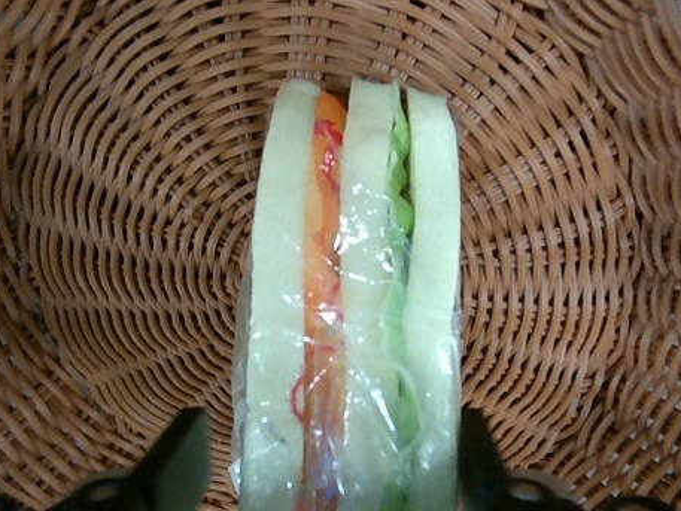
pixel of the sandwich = (x=352, y=356)
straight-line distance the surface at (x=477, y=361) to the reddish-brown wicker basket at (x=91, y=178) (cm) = 15
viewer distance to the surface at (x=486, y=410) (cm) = 20
